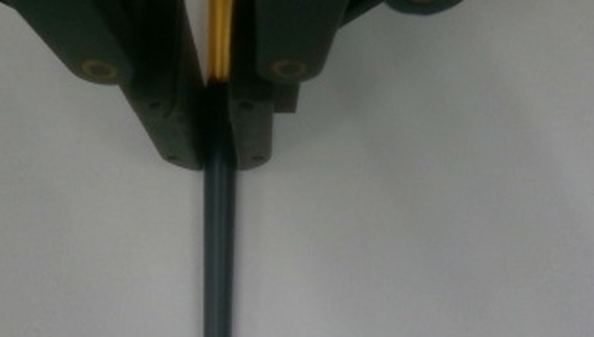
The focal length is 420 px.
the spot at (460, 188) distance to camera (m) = 0.116
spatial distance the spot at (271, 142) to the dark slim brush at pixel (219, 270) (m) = 0.037
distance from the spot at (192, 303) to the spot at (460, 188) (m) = 0.077
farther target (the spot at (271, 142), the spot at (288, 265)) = spot at (288, 265)
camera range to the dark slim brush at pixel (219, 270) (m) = 0.101
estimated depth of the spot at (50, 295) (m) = 0.102
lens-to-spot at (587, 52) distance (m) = 0.124
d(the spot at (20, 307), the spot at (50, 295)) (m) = 0.008
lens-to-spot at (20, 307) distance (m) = 0.101
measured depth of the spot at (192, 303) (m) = 0.105
